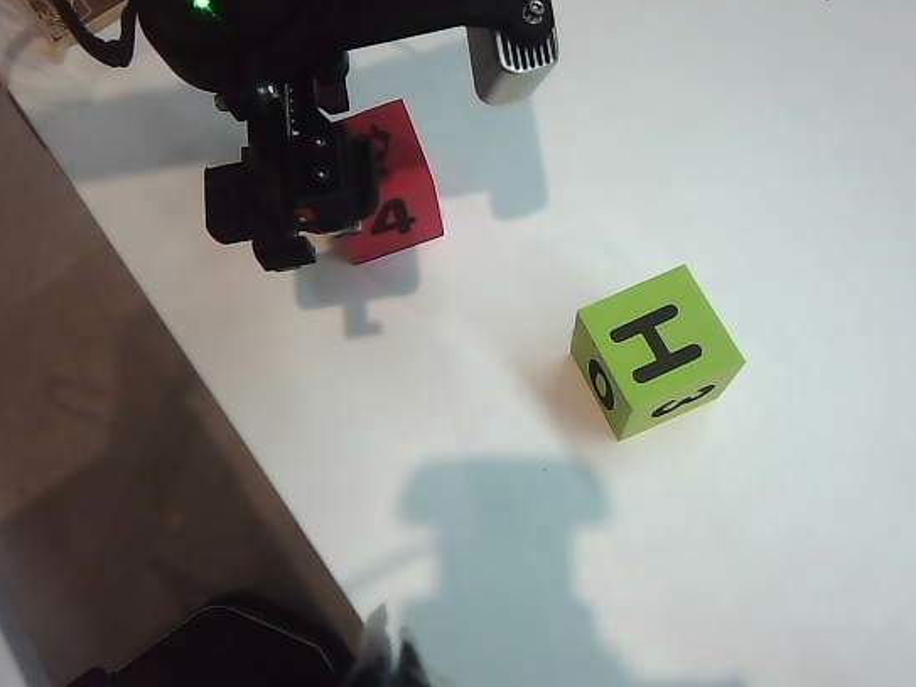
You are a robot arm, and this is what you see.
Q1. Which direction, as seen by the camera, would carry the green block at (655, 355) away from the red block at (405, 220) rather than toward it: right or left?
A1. right

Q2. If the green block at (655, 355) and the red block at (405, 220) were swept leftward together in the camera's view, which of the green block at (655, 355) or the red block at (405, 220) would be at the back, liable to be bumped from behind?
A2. the green block

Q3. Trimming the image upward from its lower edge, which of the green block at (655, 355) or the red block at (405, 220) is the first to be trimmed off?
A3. the green block

